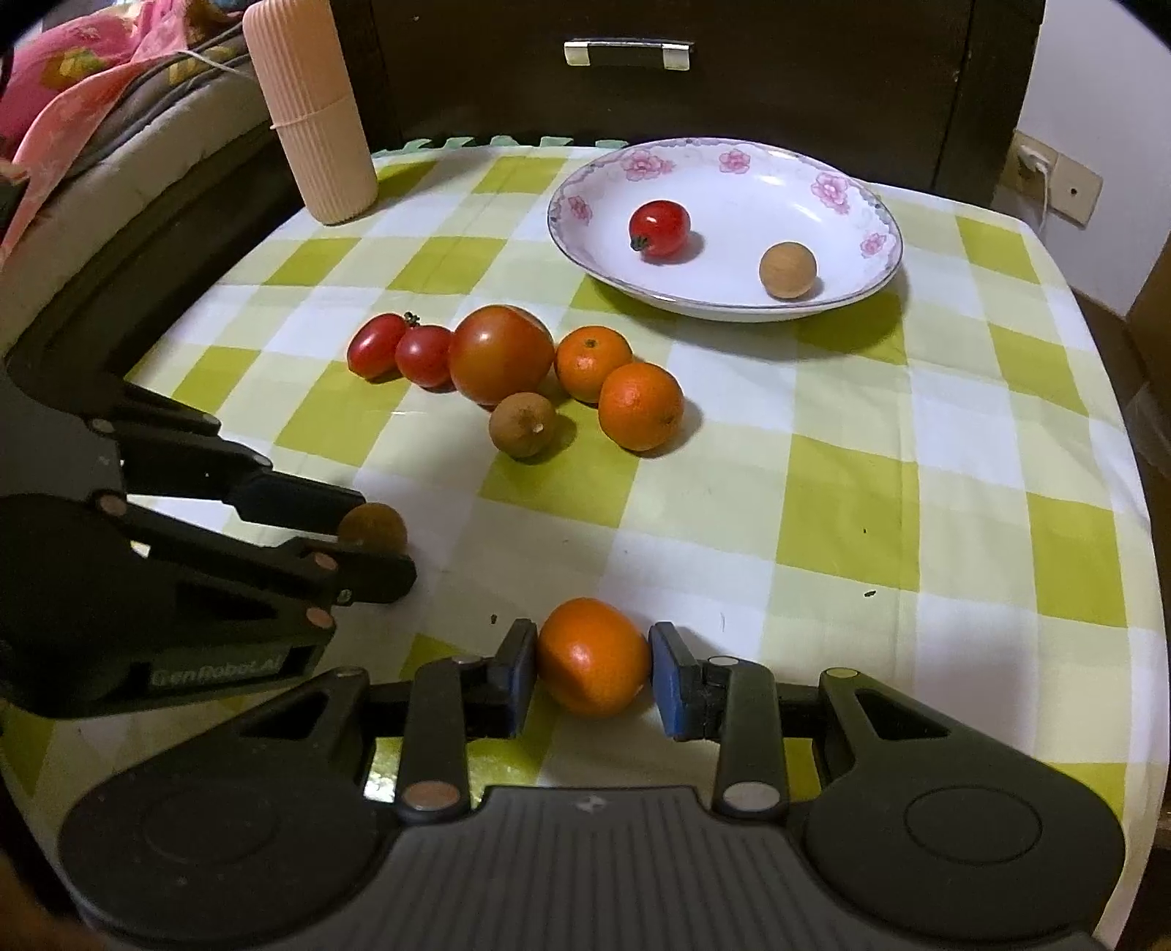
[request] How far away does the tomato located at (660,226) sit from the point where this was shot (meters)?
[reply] Approximately 0.244 m.
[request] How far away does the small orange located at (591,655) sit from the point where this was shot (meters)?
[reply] Approximately 0.129 m.
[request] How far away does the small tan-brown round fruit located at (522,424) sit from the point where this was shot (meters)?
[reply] Approximately 0.199 m.
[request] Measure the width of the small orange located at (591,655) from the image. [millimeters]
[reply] Approximately 29 mm.
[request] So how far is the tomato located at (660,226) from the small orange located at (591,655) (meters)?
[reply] Approximately 0.212 m.
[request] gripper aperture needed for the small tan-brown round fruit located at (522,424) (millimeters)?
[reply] Approximately 25 mm.
